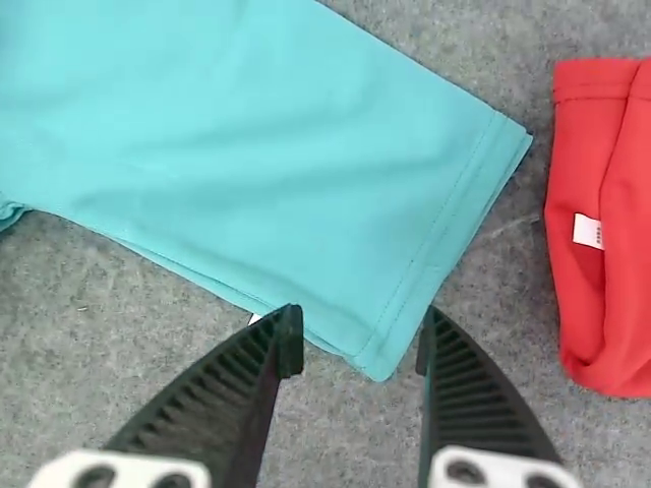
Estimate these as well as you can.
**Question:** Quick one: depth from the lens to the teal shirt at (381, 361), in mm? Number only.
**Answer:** 229

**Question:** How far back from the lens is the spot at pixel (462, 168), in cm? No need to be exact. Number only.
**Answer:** 23

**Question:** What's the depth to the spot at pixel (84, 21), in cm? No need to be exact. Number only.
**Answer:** 21

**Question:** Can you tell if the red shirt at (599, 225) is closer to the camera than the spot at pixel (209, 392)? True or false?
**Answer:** False

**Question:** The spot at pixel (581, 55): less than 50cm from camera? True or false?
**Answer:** True

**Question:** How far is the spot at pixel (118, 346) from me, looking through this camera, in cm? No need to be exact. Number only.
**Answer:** 22

